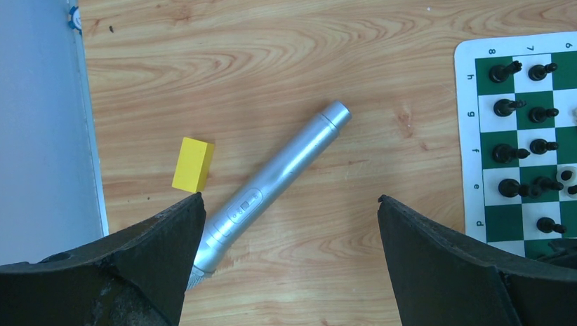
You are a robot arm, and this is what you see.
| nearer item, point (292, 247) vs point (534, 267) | point (534, 267) |
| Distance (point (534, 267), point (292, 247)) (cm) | 26 |
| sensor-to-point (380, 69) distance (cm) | 31 |
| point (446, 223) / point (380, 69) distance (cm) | 17 |
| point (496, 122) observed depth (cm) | 30 |
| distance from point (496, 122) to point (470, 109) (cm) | 3 |
